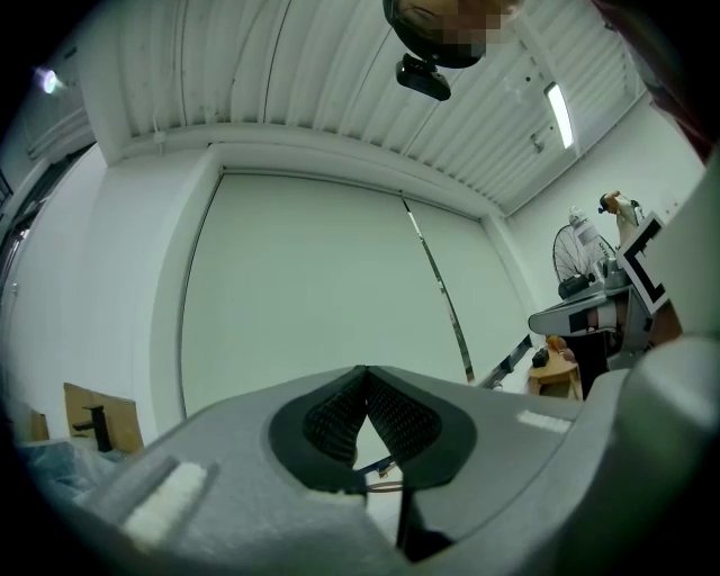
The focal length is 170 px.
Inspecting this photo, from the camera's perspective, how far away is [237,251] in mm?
813

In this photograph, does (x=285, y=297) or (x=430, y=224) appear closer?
(x=285, y=297)

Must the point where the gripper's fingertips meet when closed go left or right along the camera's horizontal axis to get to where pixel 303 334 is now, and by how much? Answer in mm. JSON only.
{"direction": "left", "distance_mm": 287}

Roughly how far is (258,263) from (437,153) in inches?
83.09

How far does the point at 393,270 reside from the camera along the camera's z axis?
1.17 metres

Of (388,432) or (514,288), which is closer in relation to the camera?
(388,432)

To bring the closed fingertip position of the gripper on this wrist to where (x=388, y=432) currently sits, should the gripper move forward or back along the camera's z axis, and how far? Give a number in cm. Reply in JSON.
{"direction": "back", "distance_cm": 2.9}

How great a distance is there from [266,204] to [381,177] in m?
1.10

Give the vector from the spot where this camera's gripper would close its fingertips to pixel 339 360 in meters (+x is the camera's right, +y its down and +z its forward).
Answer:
(-0.114, 0.324, 0.684)

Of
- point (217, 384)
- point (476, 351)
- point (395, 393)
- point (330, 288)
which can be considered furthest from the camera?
point (476, 351)

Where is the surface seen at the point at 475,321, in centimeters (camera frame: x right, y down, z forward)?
(99.9, 32.0, 129.7)

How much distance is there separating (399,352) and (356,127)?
6.167 feet

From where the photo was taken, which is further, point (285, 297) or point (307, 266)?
point (307, 266)

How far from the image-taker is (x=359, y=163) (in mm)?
1320

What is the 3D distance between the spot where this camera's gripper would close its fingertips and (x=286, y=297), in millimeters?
813

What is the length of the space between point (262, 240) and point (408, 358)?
1.11m

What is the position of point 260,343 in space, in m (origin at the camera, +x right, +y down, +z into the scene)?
(-0.461, 0.273, 0.691)

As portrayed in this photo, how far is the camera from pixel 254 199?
984 millimetres

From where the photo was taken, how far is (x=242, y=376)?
0.60 metres

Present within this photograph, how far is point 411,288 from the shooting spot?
116.2 centimetres

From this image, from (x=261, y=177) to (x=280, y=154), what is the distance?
23.4 cm

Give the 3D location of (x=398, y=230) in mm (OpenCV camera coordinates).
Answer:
(324, -464, 1382)

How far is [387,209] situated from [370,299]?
910 mm

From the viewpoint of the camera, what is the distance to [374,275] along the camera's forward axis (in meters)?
1.09

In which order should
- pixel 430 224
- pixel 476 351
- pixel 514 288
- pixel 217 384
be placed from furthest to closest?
pixel 514 288
pixel 430 224
pixel 476 351
pixel 217 384

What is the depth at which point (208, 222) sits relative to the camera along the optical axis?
798 millimetres

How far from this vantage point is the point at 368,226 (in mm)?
1262
